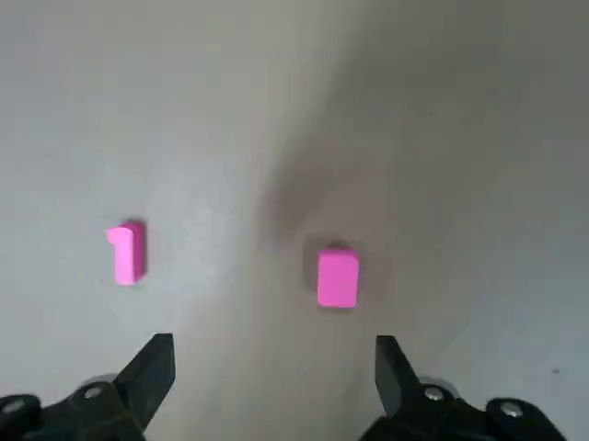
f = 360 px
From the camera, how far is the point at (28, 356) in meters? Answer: approx. 0.253 meters
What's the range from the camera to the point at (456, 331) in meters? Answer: approx. 0.224 meters
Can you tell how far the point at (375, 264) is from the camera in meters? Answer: approx. 0.219 meters
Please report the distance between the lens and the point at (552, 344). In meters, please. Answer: approx. 0.221 meters
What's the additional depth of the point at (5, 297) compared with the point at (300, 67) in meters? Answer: approx. 0.046 meters
